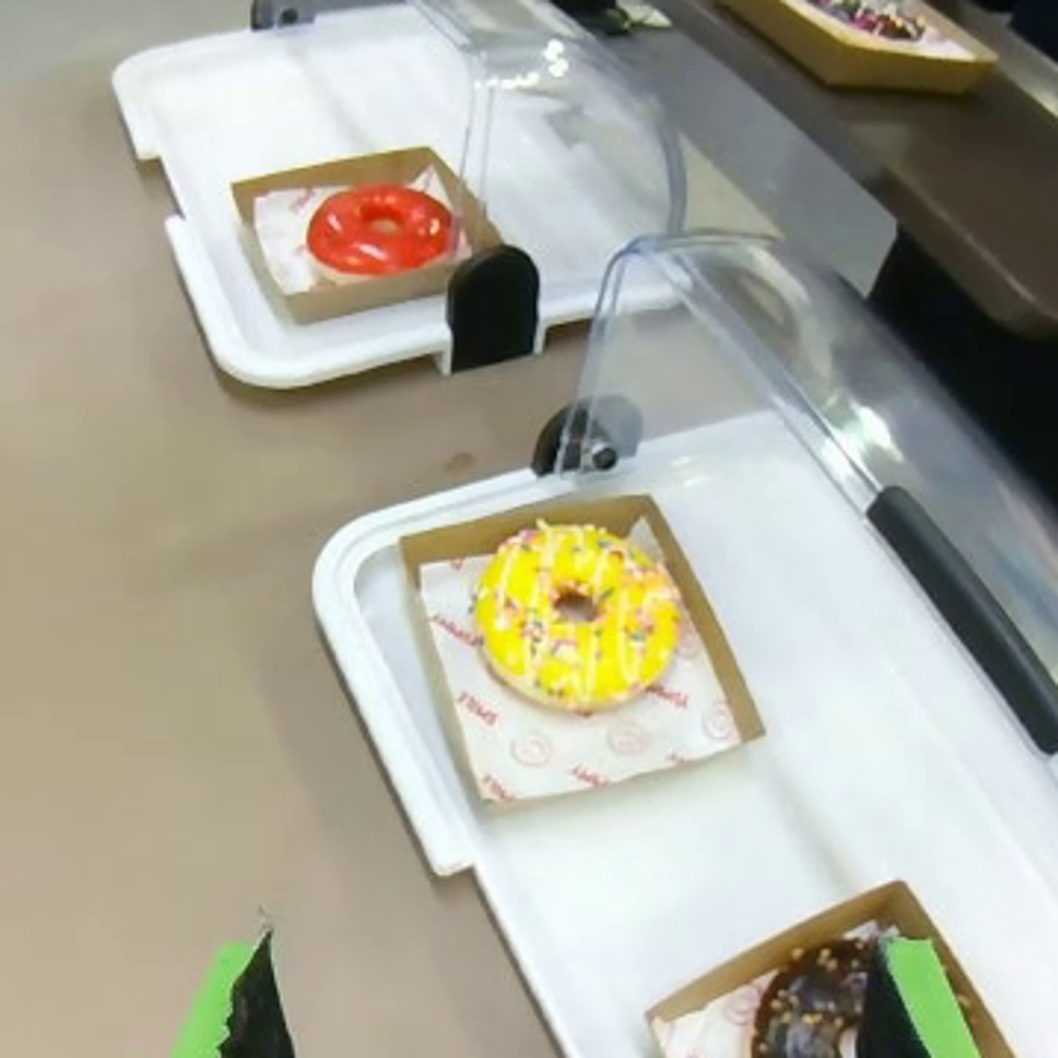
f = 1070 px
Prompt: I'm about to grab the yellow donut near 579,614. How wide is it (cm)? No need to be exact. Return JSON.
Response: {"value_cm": 9}

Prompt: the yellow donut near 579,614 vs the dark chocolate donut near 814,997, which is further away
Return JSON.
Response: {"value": "yellow donut"}

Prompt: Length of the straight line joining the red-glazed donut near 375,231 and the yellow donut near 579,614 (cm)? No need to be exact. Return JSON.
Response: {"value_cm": 30}

